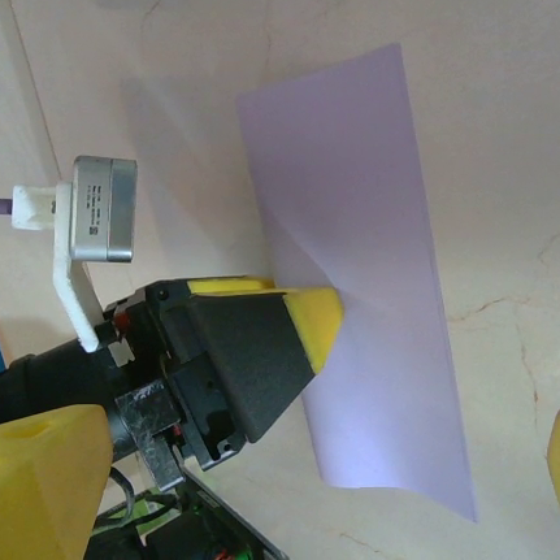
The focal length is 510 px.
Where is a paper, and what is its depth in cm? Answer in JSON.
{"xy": [330, 134], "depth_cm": 22.3}
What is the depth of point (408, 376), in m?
0.22
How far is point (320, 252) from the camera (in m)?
0.25
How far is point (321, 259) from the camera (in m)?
0.25
